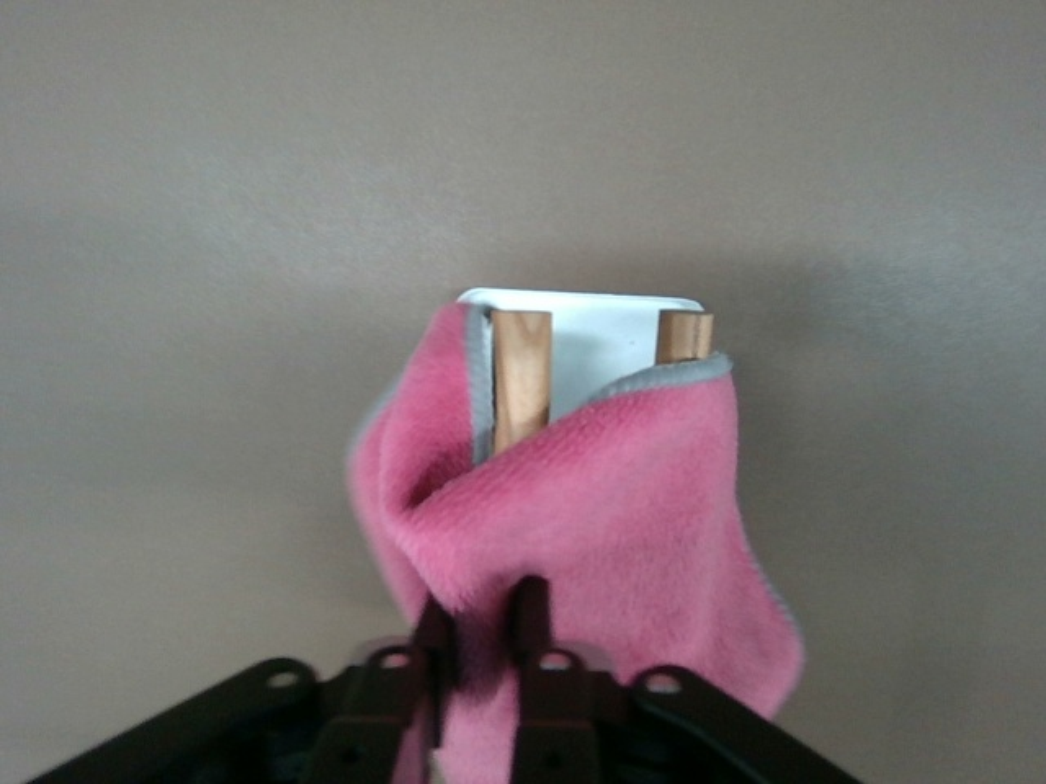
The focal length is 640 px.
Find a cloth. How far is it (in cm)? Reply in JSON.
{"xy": [612, 505], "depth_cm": 15.6}
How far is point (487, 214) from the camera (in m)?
0.267
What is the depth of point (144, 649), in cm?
31.3
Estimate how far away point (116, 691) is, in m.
0.318
